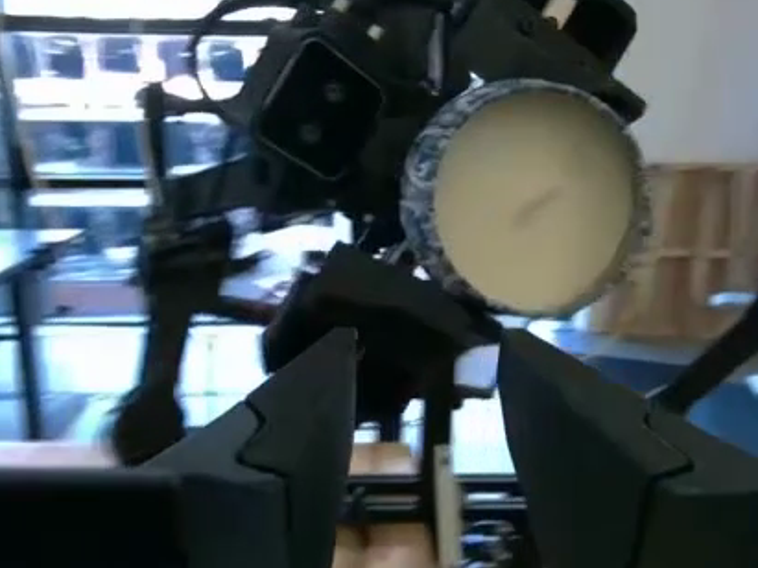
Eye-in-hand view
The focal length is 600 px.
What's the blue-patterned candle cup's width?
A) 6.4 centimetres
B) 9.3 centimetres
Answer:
A
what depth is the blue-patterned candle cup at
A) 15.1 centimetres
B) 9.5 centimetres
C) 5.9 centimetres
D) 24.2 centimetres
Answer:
A
